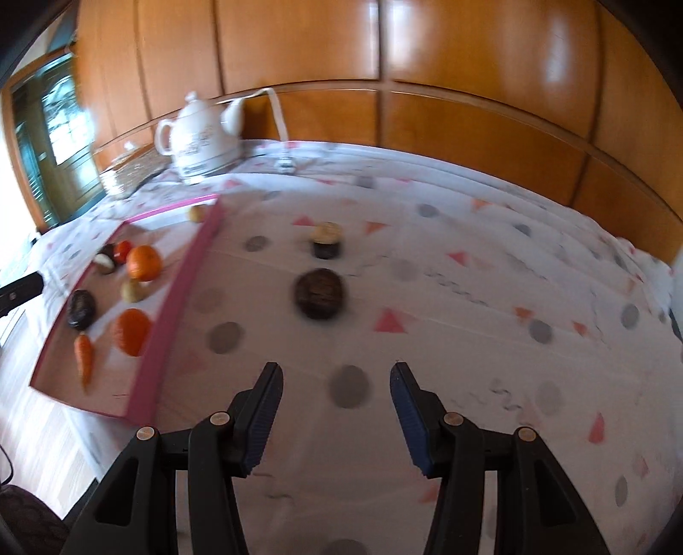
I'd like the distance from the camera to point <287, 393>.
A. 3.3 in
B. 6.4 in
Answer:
B.
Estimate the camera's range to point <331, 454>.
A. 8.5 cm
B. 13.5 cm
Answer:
B.
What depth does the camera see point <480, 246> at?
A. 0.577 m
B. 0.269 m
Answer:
B.
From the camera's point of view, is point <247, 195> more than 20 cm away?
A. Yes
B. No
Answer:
A.
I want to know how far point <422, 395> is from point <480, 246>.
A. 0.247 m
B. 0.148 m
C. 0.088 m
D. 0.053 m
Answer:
A.
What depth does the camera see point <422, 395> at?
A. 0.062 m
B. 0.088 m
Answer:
B.
